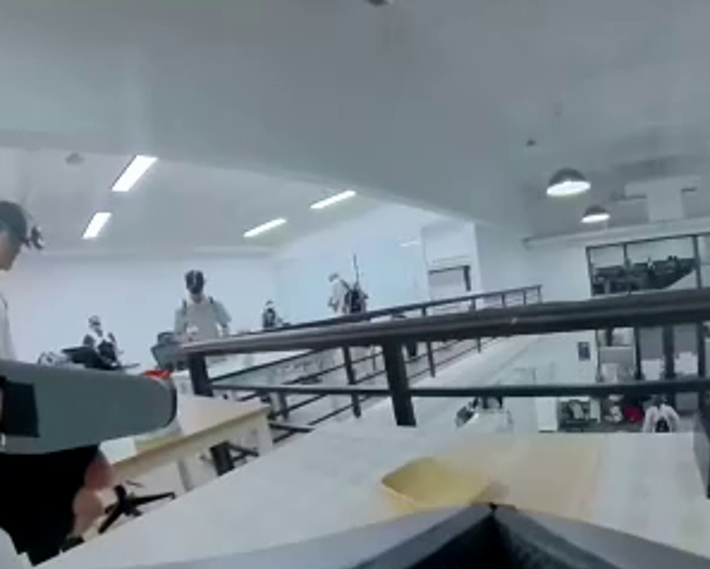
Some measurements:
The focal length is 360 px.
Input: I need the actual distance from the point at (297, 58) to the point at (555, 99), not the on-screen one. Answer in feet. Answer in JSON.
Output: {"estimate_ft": 9.4}
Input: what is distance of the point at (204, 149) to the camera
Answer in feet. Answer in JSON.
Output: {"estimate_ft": 8.1}
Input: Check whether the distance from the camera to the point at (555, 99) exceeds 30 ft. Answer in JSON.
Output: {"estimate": false}
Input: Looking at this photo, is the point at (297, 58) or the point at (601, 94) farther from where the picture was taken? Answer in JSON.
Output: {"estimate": "point at (601, 94)"}
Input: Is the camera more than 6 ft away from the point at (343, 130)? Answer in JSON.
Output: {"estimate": true}
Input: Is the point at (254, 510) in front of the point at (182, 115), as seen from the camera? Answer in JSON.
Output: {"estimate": true}
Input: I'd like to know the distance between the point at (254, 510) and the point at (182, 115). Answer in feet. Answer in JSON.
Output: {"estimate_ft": 8.1}
